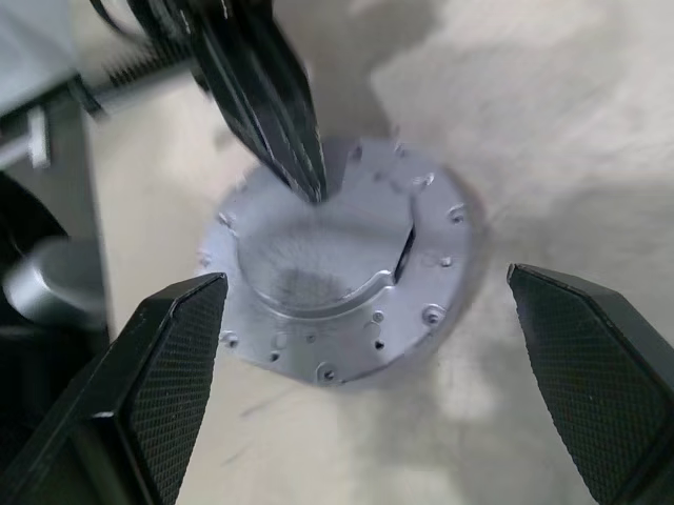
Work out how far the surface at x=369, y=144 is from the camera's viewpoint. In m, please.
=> approximately 0.16 m
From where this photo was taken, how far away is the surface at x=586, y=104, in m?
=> approximately 0.16 m
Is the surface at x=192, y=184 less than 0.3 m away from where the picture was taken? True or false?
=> true
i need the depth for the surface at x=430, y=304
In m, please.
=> approximately 0.13 m
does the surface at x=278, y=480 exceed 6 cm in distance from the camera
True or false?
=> true
